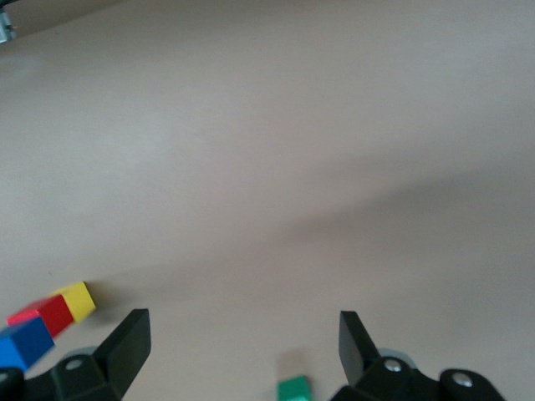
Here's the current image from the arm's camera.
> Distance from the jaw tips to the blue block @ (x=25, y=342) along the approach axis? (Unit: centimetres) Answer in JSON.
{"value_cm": 21.9}
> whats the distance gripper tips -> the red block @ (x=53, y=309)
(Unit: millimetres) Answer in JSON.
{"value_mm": 419}
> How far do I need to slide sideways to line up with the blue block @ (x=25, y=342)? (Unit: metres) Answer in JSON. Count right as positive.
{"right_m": -0.288}
